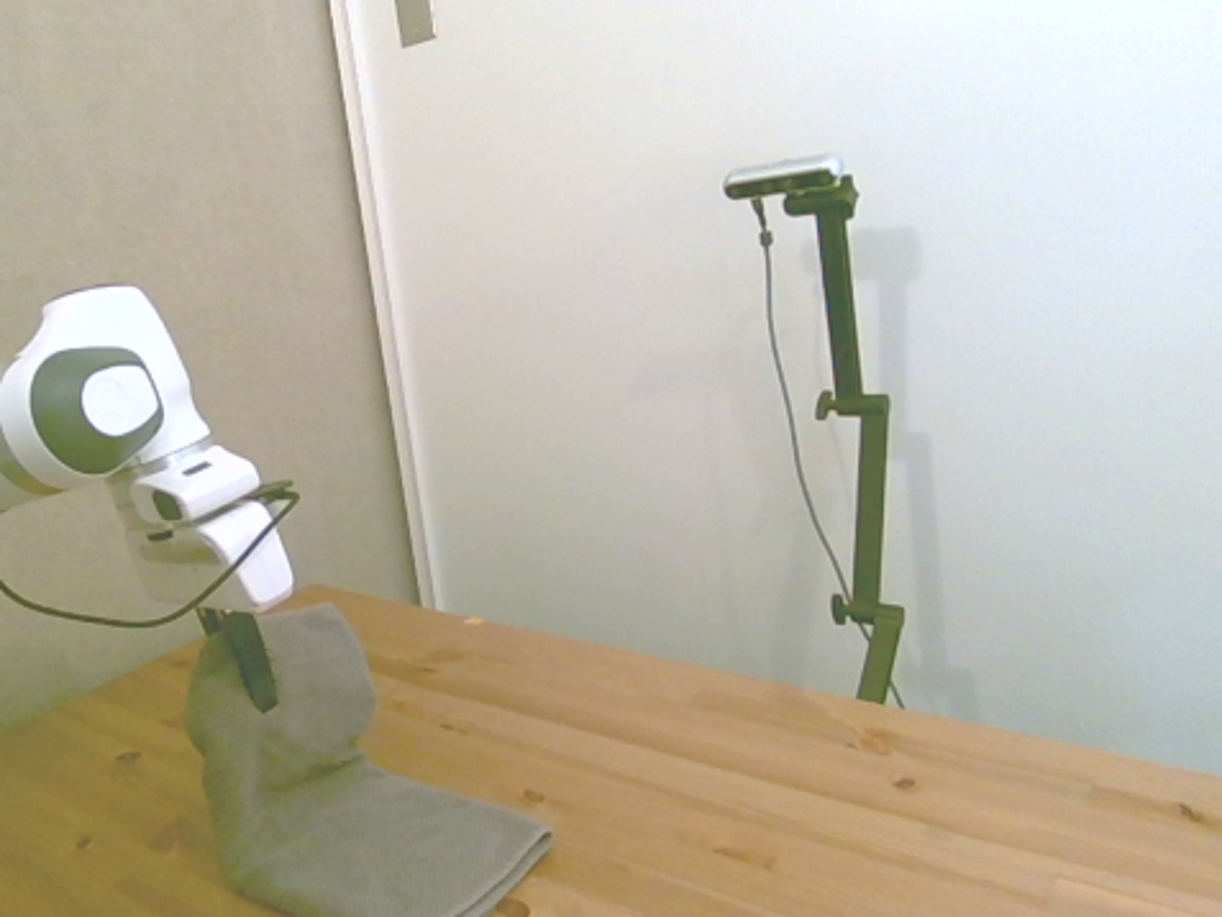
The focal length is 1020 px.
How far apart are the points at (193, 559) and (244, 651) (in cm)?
8.7
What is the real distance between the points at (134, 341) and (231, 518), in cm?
14.5
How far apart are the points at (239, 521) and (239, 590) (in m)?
0.052
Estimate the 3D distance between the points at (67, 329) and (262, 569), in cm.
21.2
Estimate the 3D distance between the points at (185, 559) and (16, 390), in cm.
19.7
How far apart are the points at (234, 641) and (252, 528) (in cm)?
12.3
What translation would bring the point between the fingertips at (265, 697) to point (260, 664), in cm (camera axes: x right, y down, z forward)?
-0.1, -3.0, -1.7
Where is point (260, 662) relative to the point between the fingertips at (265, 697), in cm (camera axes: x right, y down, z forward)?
-0.1, -3.2, -1.7
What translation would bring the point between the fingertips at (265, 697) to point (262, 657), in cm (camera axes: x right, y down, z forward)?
0.1, -3.6, -1.6
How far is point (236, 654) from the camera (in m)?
0.808
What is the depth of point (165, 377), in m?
0.745
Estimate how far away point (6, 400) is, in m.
0.648
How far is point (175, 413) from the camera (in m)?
0.752
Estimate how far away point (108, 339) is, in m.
0.709
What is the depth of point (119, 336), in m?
0.718
